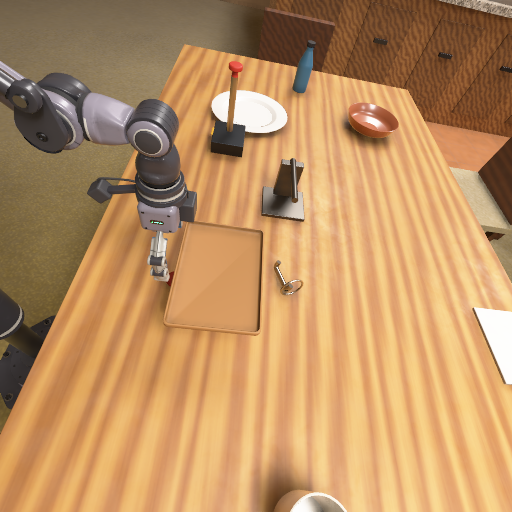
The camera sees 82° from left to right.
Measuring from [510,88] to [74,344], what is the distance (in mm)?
3733

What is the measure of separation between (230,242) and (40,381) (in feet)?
1.36

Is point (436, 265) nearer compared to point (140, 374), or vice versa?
point (140, 374)

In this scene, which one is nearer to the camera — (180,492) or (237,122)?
(180,492)

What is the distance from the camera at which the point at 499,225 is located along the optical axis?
143.1cm

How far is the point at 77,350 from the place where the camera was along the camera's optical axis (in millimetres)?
536

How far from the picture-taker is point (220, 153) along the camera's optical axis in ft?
3.04

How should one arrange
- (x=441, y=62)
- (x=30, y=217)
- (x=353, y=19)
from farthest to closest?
(x=441, y=62) > (x=353, y=19) > (x=30, y=217)

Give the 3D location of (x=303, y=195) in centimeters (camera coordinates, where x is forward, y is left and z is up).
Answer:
(88.3, -14.2, 18.1)

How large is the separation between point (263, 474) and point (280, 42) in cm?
202.3

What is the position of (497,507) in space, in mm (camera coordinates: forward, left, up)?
(503, -413, -430)

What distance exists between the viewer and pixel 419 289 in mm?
749

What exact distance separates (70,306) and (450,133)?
3.45 m

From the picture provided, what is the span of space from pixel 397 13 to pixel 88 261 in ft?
9.32

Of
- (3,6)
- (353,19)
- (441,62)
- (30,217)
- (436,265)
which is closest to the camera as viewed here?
(436,265)

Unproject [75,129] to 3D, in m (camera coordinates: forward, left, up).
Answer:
(0.313, 0.192, 0.135)

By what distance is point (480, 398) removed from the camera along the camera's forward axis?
2.001ft

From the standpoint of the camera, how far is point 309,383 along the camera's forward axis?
57.1 cm

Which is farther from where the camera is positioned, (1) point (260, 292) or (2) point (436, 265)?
(2) point (436, 265)

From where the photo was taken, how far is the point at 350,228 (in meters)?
0.83

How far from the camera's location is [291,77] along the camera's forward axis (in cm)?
133.0

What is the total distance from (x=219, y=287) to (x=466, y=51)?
311.6 centimetres

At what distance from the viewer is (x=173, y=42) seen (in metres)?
3.03
